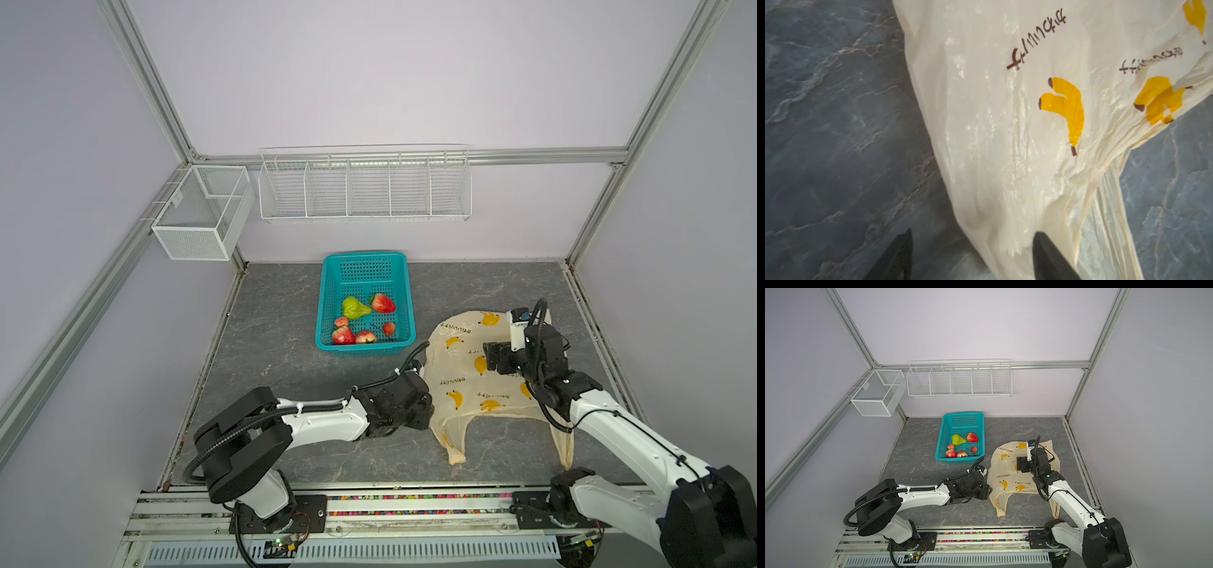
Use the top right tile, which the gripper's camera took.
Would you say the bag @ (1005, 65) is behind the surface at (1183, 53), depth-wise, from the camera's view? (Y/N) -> N.
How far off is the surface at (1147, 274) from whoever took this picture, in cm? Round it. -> 19 cm.
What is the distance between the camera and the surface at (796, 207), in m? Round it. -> 0.09 m.
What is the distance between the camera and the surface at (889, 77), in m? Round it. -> 0.11 m.
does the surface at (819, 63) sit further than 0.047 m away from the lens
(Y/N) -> Y.
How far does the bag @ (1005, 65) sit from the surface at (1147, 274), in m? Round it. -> 0.19 m.
